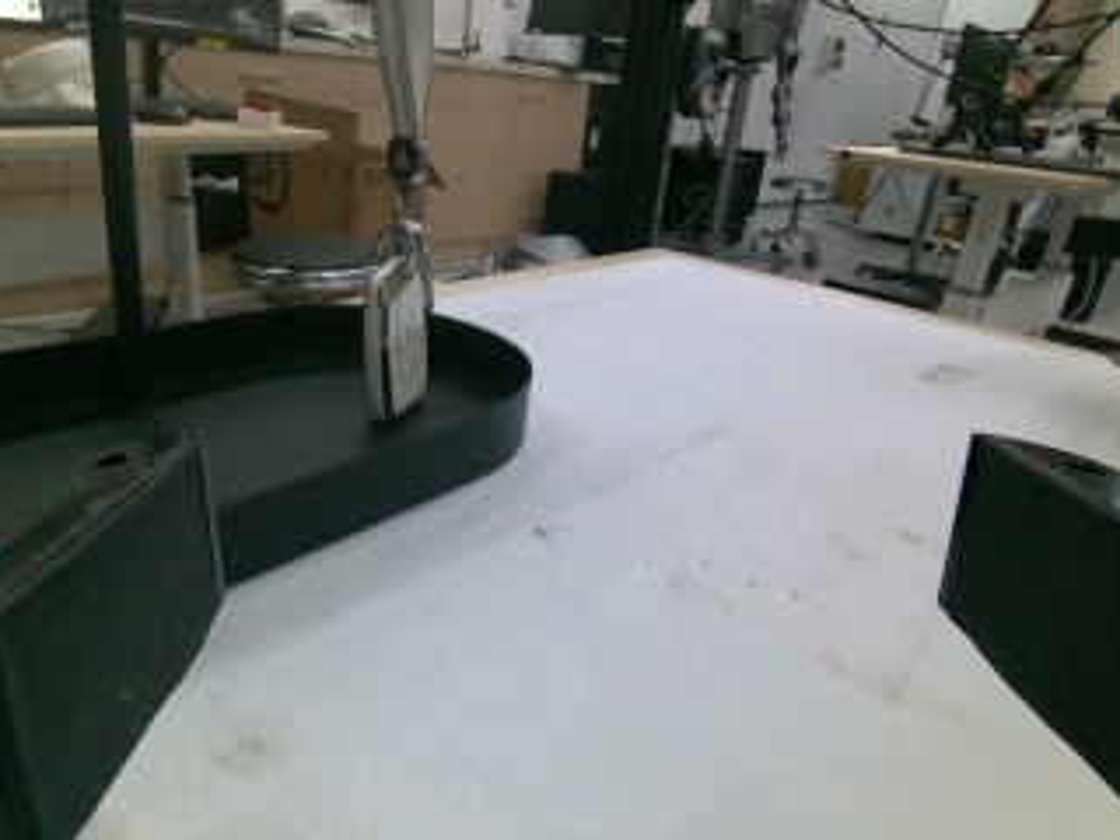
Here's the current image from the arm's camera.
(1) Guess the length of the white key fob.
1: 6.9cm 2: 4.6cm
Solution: 1: 6.9cm
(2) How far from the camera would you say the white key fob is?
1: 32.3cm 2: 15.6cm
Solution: 1: 32.3cm
